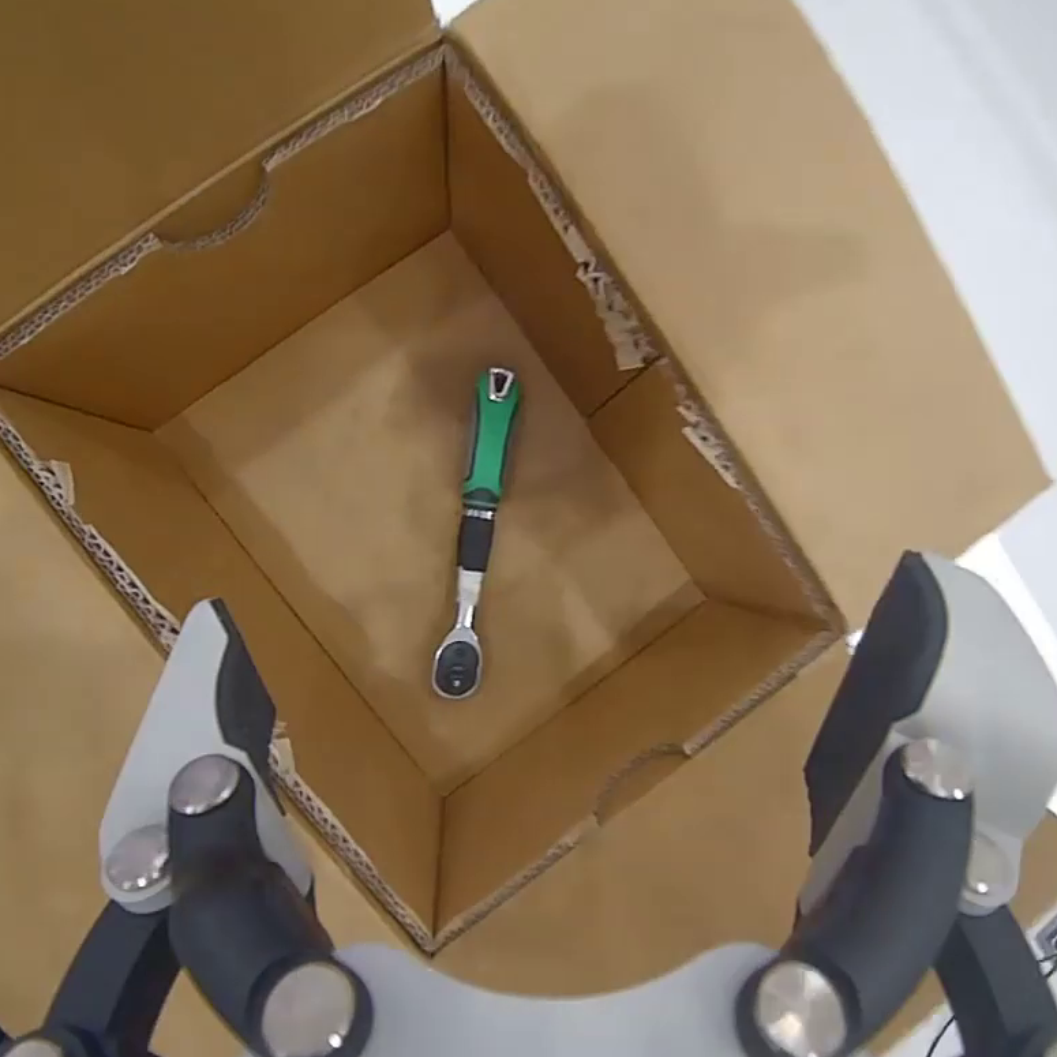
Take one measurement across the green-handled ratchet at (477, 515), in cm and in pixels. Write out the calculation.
Real size ≈ 20.4 cm
Edges: (453, 699), (498, 366)
Apparent size = √((498 - 453)² + (699 - 366)²) = 336 px
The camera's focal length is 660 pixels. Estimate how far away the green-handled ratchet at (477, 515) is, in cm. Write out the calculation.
Depth = focal length · real size / apparent size = 660 · 20.4 / 336 = 40.1 cm
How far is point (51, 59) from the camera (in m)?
0.17
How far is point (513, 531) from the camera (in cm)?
42.6
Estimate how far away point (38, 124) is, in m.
0.19
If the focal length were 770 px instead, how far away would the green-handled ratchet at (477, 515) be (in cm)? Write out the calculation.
Depth = focal length · real size / apparent size = 770 · 20.4 / 336 = 46.7 cm
